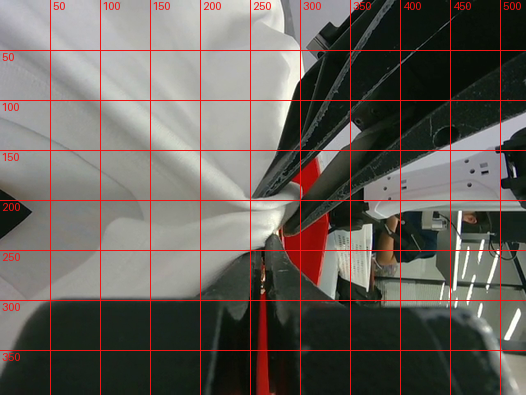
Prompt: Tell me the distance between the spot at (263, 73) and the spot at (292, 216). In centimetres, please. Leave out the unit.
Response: 19.5

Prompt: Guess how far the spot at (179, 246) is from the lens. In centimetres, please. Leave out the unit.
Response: 13.7

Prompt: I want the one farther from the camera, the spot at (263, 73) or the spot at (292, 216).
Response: spot at (263, 73)

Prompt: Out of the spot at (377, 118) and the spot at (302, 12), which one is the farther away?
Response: spot at (302, 12)

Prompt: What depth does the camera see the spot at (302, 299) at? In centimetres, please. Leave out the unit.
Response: 7.6

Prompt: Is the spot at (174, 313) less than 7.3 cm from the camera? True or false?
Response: true

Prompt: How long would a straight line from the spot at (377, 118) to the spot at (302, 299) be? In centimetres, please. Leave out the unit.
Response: 10.0

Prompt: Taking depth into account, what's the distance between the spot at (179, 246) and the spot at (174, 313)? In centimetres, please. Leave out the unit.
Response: 10.8

